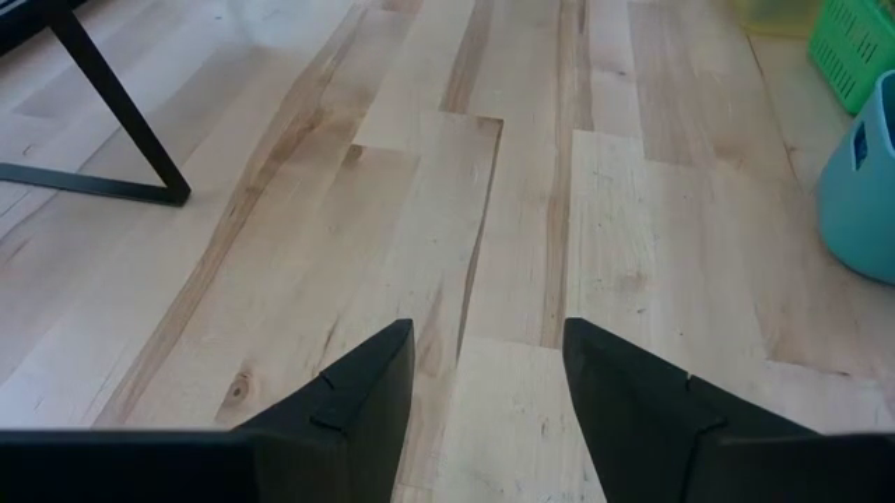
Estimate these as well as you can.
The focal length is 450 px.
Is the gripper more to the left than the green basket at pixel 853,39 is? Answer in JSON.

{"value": true}

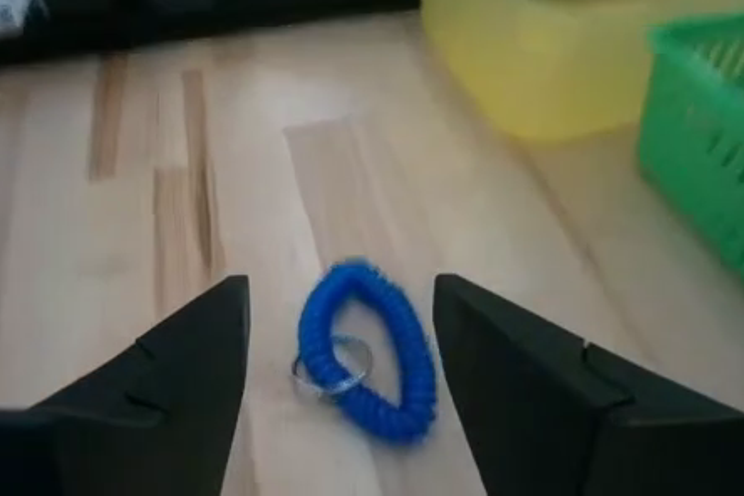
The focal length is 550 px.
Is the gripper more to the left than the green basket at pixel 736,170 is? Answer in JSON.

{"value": true}

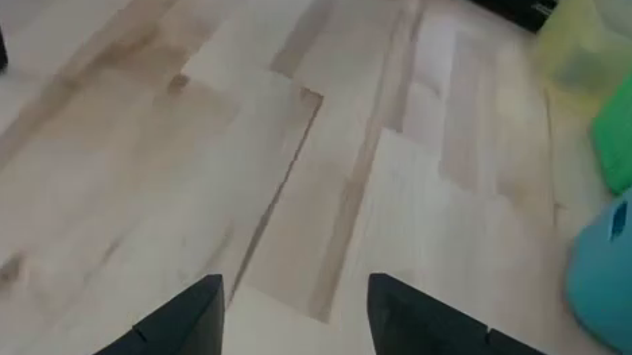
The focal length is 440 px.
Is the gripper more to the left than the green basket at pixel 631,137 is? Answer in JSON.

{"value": true}

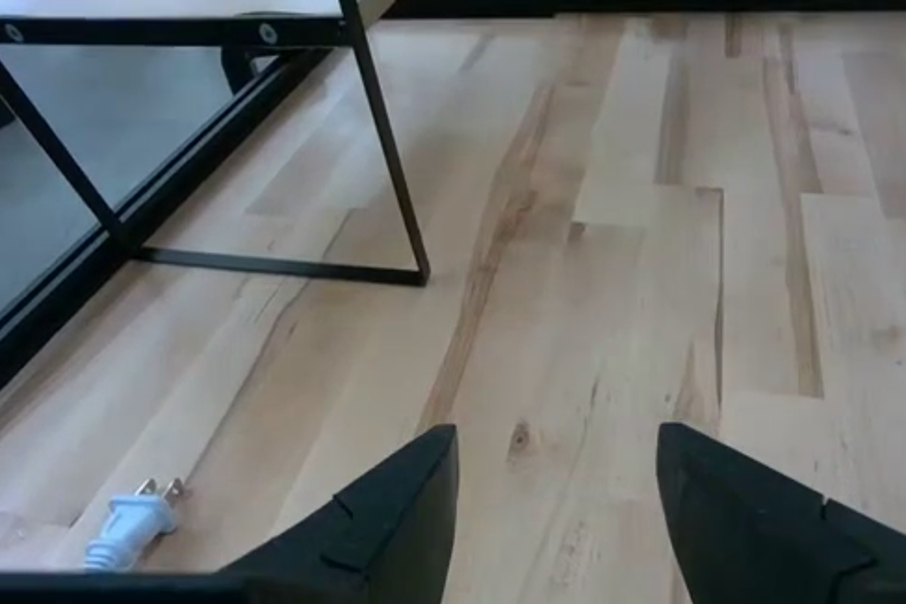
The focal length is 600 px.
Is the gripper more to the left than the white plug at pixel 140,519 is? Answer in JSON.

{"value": false}

